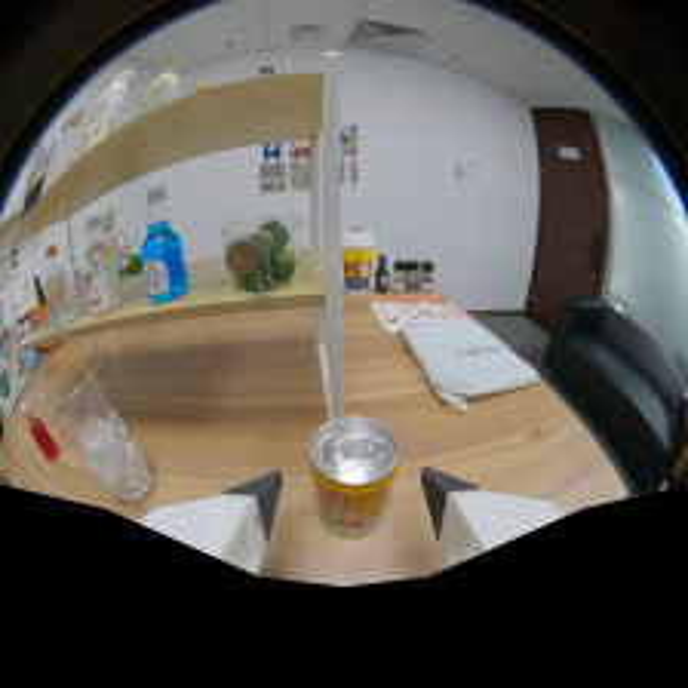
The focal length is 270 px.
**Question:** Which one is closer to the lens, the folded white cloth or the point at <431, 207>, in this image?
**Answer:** folded white cloth

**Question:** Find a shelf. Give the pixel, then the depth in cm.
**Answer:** <185, 308>, 18 cm

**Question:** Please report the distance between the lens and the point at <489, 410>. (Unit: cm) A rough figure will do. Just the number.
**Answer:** 30

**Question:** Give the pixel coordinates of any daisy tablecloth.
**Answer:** no daisy tablecloth in view

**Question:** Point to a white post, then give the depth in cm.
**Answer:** <333, 231>, 16 cm

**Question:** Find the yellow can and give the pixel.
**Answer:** <354, 480>

